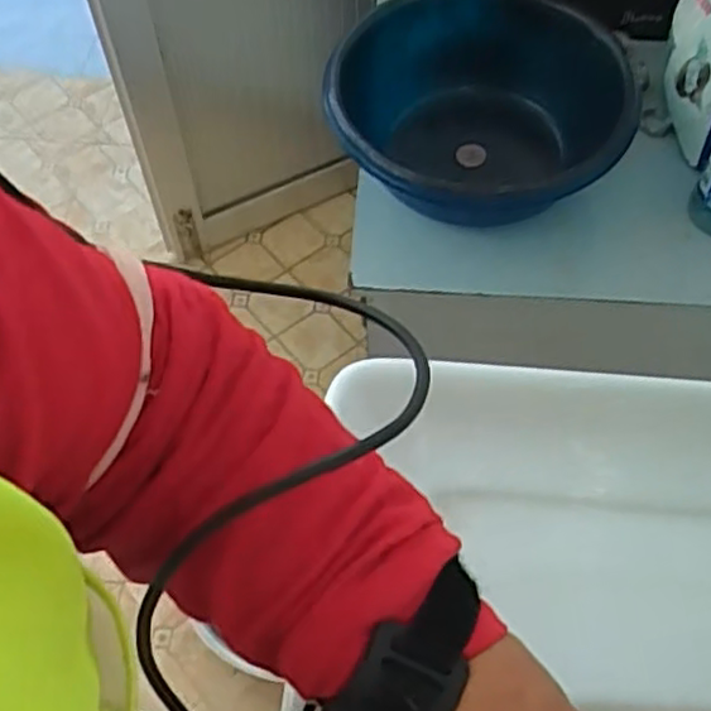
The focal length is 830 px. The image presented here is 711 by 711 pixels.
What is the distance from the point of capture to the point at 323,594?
28.0 cm

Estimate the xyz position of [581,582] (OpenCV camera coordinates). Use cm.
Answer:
(11.6, 11.6, 42.4)

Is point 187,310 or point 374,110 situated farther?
point 374,110

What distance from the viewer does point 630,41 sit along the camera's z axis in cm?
109.4

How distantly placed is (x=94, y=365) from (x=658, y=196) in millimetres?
890

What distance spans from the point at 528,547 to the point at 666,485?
0.081m

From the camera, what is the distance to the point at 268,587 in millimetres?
285

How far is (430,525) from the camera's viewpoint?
0.306 m

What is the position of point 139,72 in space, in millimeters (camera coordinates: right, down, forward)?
(-400, -525, 1552)

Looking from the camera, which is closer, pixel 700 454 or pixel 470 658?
pixel 470 658

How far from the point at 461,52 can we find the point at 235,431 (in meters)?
0.839

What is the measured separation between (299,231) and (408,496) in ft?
4.498

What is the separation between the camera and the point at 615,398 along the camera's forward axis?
44.3 cm

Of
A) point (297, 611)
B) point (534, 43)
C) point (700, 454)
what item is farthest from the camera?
point (534, 43)

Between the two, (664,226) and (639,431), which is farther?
(664,226)

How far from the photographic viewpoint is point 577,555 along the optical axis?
430 mm

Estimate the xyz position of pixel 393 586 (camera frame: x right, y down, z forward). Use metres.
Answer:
(0.013, 0.079, 0.284)

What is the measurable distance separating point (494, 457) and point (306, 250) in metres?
1.232

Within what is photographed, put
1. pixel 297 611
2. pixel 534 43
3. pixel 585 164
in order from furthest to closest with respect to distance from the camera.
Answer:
pixel 534 43
pixel 585 164
pixel 297 611

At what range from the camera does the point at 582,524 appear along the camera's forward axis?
0.436m

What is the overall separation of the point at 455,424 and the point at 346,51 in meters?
0.732

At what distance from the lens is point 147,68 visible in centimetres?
155.3

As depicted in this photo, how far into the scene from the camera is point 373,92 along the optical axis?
1.081 m
